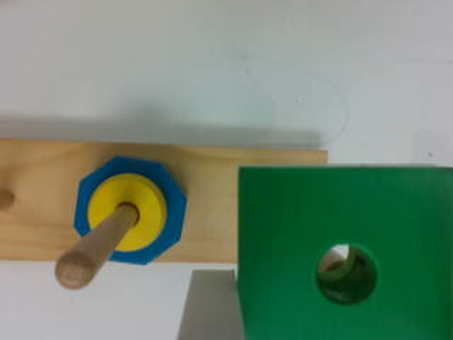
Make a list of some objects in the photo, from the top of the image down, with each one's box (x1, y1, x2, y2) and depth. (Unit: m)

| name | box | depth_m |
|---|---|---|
| wooden peg board | [0, 140, 327, 264] | 0.309 |
| blue octagonal block | [75, 156, 187, 265] | 0.286 |
| yellow round block | [88, 173, 167, 252] | 0.264 |

